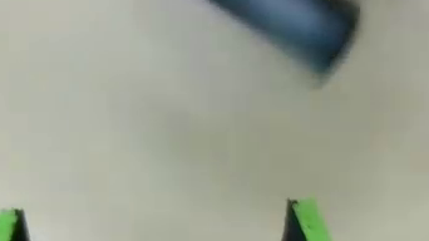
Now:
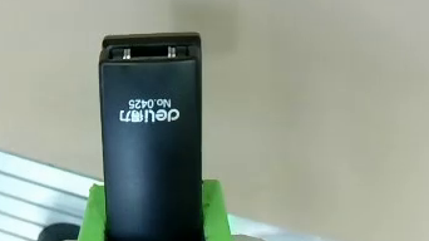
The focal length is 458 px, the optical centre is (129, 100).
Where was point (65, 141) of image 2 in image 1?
out of view
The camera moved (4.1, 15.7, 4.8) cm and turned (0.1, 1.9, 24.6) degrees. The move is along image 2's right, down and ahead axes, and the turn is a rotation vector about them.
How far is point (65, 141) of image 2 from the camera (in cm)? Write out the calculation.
Match in image 1: out of view, so can't triangulate
Depth by eye ~ 29.9 cm
